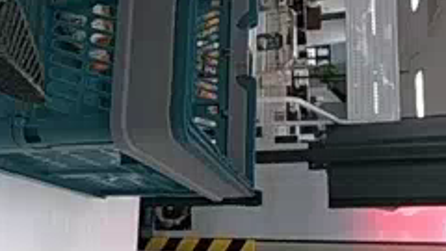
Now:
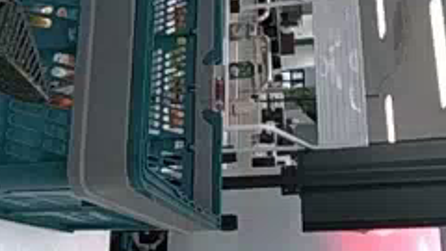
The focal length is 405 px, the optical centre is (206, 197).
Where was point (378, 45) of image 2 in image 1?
[410, 20]
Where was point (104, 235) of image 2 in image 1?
[135, 201]
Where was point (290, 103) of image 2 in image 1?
[315, 80]
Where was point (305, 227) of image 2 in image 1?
[332, 204]
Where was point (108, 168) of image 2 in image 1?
[152, 120]
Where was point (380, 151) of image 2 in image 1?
[413, 125]
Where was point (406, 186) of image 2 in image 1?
[438, 163]
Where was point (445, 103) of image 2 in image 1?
out of view
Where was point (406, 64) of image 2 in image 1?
[440, 37]
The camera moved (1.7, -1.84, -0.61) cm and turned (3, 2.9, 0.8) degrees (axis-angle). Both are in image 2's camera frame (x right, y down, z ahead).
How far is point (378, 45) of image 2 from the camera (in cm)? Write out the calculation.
In image 1: (410, 20)
Lens distortion: small
Without the rotation = (410, 20) rotated by (-3, -2.9, -0.8) degrees = (379, 46)
Parallax in x = 379 − 378 = 1 px, too small to triangulate
Depth ≈ 499.8 cm
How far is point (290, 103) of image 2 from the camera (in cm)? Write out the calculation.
In image 1: (315, 80)
Lens distortion: small
Without the rotation = (315, 80) rotated by (-3, -2.9, -0.8) degrees = (291, 103)
Parallax in x = 291 − 290 = 1 px, too small to triangulate
Depth ≈ 732.1 cm
